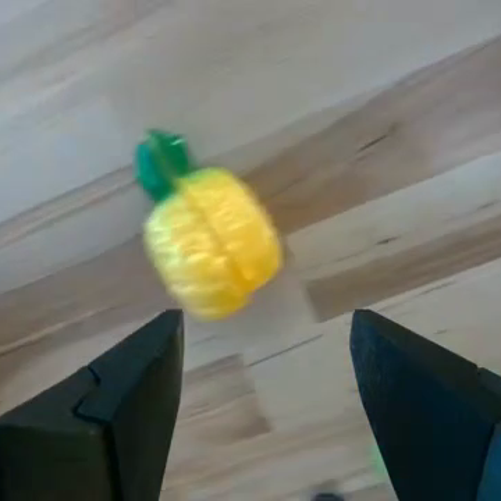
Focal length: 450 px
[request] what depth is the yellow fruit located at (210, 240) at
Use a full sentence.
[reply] The depth of the yellow fruit located at (210, 240) is 164 mm.
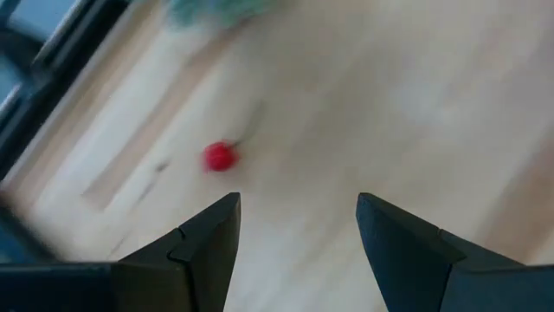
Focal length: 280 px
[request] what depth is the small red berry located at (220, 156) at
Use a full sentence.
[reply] The depth of the small red berry located at (220, 156) is 211 mm.
